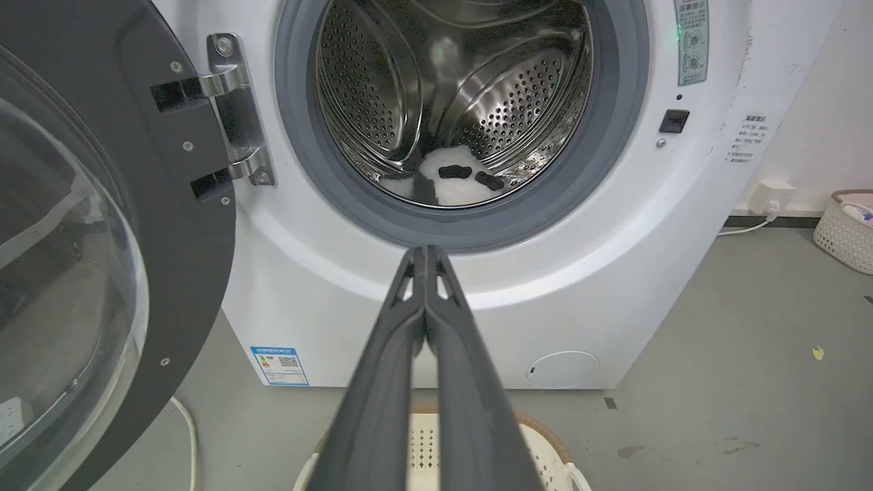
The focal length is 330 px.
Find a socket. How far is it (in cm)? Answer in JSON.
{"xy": [774, 189], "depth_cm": 89.7}
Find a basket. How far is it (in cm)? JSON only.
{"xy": [559, 472], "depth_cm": 37.2}
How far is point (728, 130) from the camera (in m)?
0.295
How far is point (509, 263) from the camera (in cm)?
41.8
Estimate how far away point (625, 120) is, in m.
0.309
